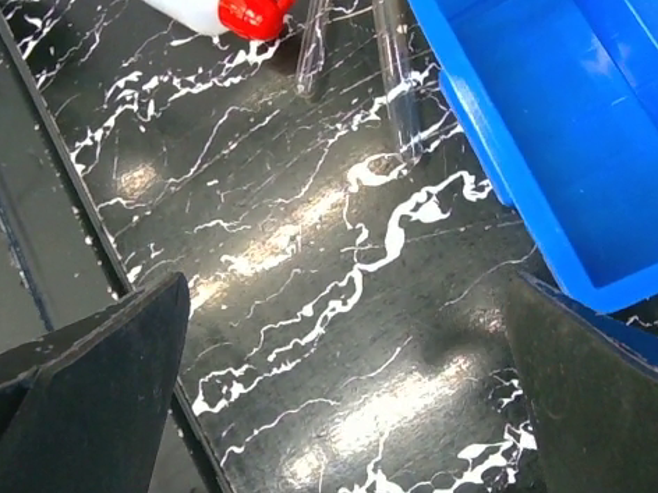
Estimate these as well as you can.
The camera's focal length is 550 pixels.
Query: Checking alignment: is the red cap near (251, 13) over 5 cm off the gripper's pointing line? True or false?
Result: True.
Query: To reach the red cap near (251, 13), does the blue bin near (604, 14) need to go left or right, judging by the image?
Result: Left.
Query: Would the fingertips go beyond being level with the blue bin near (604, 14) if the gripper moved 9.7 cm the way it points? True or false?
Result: False.
